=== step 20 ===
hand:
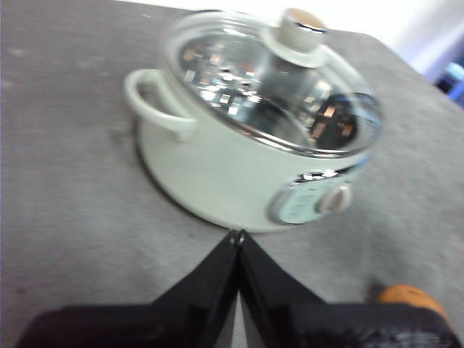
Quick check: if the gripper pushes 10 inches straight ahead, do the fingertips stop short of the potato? no
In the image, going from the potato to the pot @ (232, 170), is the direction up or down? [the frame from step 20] up
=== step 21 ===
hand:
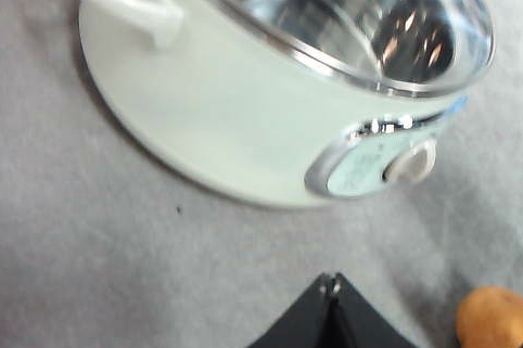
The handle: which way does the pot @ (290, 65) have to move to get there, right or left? left
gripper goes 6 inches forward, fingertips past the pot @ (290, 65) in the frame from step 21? yes
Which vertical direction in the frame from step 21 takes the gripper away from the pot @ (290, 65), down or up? down
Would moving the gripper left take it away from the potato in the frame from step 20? yes
